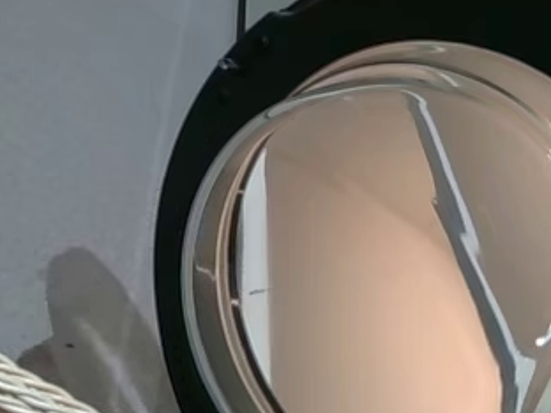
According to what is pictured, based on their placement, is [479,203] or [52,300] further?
[52,300]

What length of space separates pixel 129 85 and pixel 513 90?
890 mm

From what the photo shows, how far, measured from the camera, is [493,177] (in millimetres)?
376

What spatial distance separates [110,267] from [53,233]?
8.4 centimetres

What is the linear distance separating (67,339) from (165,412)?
5.38 inches

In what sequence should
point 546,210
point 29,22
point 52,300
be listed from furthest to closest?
point 29,22, point 52,300, point 546,210

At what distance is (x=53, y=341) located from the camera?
2.445 feet

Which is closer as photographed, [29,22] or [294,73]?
[294,73]

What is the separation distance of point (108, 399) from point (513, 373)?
0.496 meters

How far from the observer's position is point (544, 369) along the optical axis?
36.4 centimetres

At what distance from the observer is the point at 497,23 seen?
0.372 meters

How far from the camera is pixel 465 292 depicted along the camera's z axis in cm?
38.4

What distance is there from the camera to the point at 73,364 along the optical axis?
0.745 meters

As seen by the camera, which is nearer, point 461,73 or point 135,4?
point 461,73

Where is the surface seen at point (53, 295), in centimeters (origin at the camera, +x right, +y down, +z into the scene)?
(-25.5, 10.3, 78.3)

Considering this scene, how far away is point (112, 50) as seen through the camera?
1203 millimetres

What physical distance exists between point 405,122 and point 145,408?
19.99 inches

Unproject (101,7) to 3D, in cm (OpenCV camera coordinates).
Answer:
(-33.3, -38.2, 127.8)

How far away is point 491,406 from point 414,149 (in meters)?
0.141

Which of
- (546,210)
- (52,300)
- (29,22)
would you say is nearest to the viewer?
(546,210)

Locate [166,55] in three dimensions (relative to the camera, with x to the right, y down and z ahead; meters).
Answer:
(-0.210, -0.294, 1.314)

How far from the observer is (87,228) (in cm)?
88.7

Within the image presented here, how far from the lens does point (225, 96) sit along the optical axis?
0.520 m
